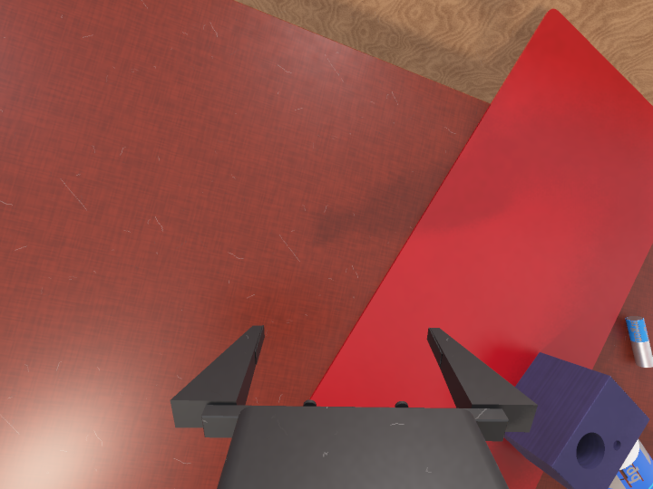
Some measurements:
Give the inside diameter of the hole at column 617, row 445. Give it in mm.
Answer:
~8 millimetres
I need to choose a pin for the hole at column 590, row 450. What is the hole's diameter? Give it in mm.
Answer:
~27 millimetres
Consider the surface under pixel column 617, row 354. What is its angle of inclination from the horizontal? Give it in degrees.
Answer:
~0°
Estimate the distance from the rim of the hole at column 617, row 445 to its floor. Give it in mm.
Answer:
~3 millimetres
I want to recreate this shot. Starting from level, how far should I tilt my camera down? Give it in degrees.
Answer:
~76°
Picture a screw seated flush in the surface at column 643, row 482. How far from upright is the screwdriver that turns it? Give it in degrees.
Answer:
~8°
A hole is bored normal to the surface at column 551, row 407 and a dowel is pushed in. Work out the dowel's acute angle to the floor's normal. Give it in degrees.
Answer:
~90°
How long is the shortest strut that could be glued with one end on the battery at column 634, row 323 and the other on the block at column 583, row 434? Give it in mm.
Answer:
~81 millimetres
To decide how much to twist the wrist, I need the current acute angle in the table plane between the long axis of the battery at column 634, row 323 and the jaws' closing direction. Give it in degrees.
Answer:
~74°
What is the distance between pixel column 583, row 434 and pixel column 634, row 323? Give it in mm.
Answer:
~160 millimetres
